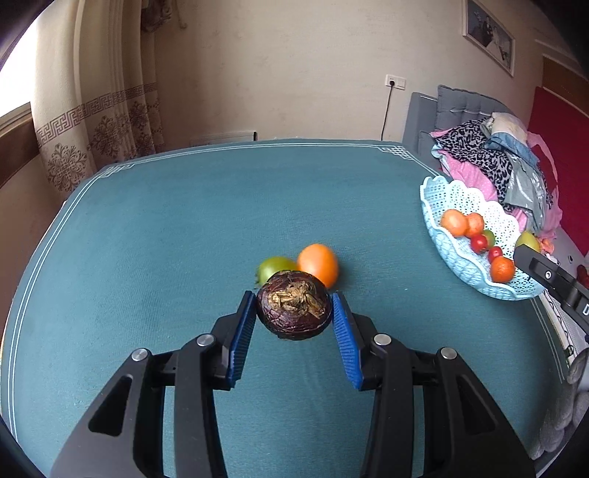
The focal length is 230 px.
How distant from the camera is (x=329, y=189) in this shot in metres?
0.329

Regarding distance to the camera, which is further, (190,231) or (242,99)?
(242,99)

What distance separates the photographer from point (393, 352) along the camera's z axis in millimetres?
69

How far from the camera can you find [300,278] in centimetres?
12.1

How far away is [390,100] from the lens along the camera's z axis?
129.2 centimetres

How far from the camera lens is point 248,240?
244mm

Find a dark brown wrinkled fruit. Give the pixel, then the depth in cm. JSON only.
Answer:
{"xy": [293, 310], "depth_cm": 10.8}

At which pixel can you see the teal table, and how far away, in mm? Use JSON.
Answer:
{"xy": [147, 228], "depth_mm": 244}

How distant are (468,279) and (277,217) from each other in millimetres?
230

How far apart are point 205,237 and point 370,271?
7.17 inches

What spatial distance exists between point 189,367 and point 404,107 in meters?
1.877

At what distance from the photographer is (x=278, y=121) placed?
4.236 ft

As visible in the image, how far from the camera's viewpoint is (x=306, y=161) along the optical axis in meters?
0.396

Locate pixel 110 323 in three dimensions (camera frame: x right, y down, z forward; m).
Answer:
(-0.172, 0.078, 0.153)

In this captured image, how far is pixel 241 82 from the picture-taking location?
42.12 inches

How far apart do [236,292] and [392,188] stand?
298 millimetres

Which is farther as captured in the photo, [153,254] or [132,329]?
[153,254]

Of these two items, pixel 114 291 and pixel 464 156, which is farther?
pixel 464 156

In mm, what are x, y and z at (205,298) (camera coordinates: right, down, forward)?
(-77, 52, 189)
